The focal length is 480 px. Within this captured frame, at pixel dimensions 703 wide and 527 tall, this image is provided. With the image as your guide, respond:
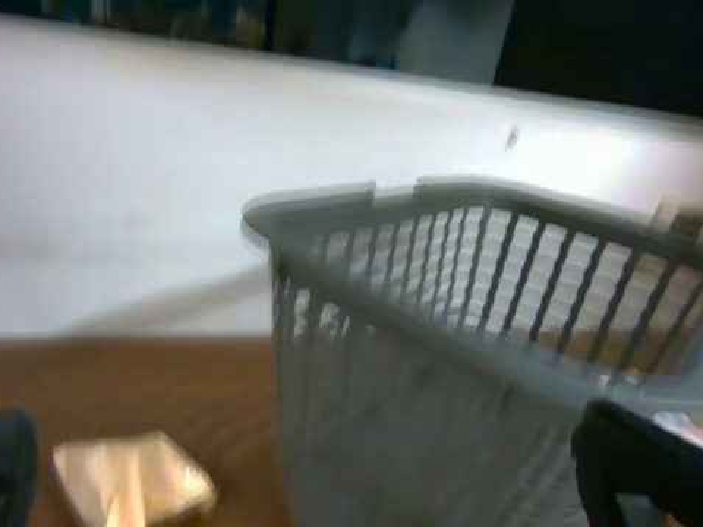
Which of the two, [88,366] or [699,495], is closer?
[699,495]

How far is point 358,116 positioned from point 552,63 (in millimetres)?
476

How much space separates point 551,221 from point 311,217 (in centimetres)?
34.1

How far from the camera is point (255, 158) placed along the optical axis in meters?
0.62

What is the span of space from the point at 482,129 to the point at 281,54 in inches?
11.98

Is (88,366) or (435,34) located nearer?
(88,366)

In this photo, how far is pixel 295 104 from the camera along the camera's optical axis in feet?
1.99

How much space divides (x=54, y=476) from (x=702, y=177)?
41.85 inches

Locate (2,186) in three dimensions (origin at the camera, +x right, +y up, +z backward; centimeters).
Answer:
(-41.2, 9.1, -54.0)

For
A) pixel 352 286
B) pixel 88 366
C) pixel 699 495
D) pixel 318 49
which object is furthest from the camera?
pixel 318 49

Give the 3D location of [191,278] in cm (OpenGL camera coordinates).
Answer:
(-22.3, -2.1, -65.1)

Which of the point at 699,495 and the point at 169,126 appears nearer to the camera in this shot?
the point at 699,495

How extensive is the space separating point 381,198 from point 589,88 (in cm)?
68.3

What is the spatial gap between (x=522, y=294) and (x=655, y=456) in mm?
568

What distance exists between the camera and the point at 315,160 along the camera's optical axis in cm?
64.1

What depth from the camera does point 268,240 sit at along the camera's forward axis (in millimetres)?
293

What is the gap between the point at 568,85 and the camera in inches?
36.02

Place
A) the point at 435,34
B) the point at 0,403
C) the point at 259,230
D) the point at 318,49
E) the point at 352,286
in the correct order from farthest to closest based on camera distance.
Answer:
1. the point at 435,34
2. the point at 318,49
3. the point at 0,403
4. the point at 259,230
5. the point at 352,286

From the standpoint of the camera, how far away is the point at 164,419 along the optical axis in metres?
0.51

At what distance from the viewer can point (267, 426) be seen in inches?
20.94

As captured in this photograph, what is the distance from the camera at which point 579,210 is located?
57.4cm

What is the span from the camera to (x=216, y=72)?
564 mm

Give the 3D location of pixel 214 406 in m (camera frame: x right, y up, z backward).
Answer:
(-0.160, -0.167, -0.548)
